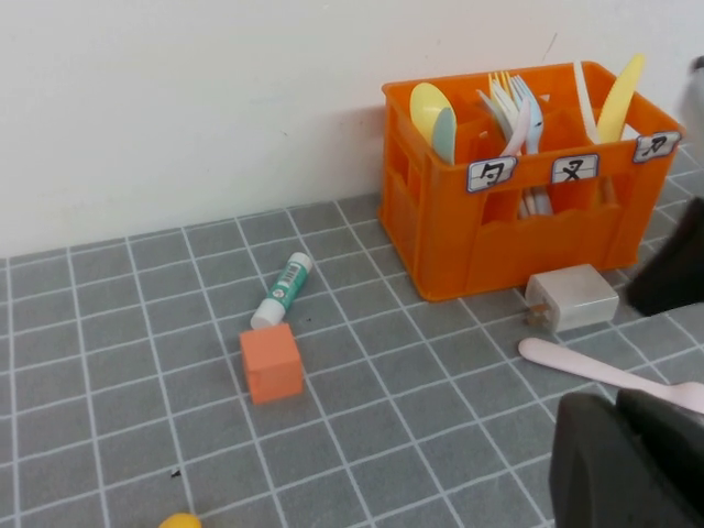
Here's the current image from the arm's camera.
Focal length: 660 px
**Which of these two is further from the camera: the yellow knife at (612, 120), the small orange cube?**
the yellow knife

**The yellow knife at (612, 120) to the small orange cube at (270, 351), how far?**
33.8 cm

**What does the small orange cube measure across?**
3.9 cm

